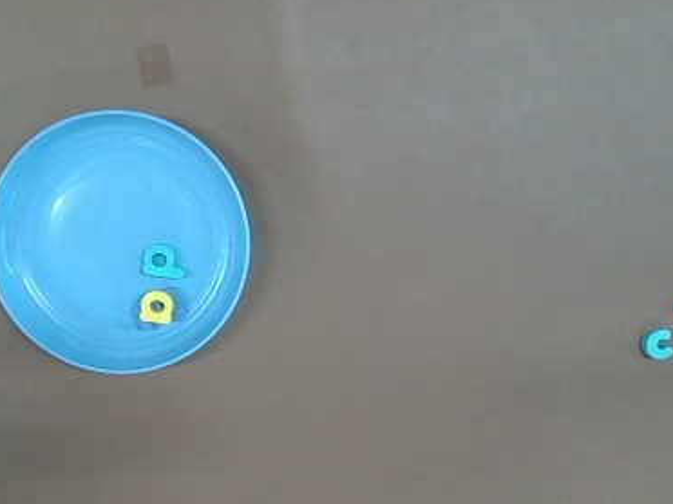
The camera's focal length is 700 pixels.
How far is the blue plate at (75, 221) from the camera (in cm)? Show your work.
Actual span: about 19.8 cm
Edges: (117, 111), (117, 373)
Apparent span = 373 - 111 = 262 px
Distance from the camera = focal length * actual span / apparent span = 700 * 19.8 / 262 = 52.9 cm
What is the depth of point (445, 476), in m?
0.589
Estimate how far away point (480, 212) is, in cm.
55.6
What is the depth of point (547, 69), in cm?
54.0
